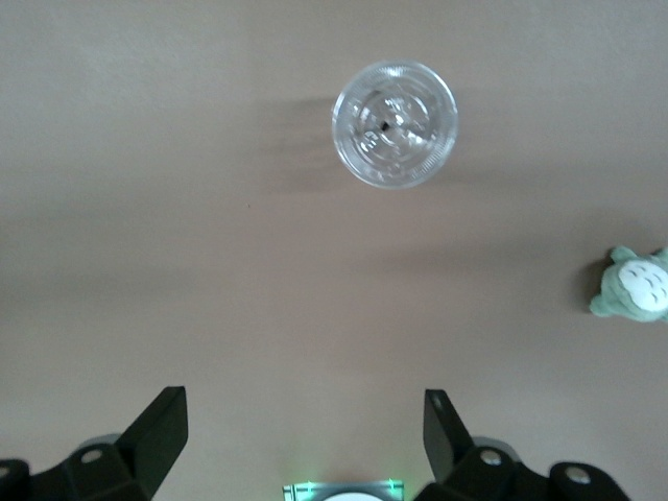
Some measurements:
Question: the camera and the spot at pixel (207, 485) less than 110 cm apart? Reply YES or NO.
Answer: YES

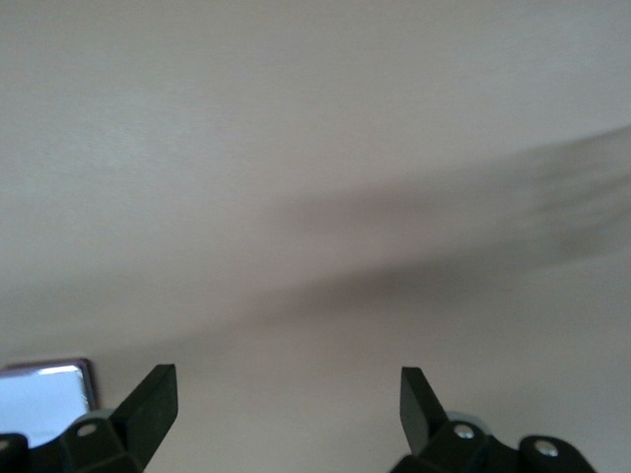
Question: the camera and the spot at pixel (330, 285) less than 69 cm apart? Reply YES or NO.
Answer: YES

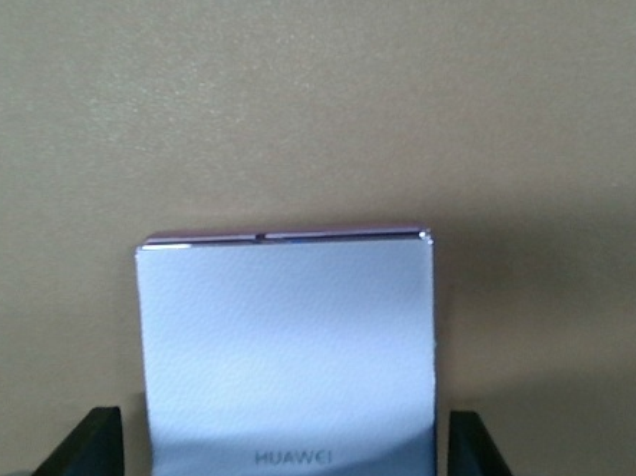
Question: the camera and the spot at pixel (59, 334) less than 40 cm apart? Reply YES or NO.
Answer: YES

